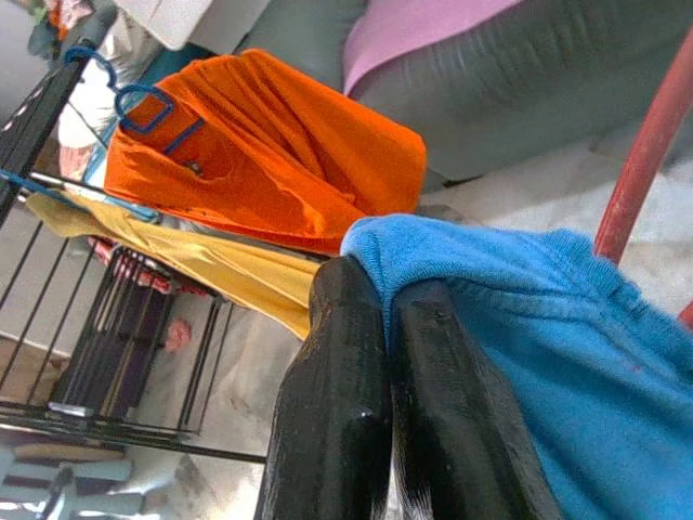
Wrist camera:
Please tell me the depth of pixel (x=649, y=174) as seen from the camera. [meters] Around 0.126 meters.
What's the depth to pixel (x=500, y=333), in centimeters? 10.1 centimeters from the camera.
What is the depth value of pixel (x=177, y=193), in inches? I'd estimate 28.2 inches.
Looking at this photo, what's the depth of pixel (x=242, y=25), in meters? Approximately 1.032 meters.
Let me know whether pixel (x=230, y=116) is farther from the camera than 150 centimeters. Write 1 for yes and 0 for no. 0
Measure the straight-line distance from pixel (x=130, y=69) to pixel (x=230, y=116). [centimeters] 63.9 centimeters
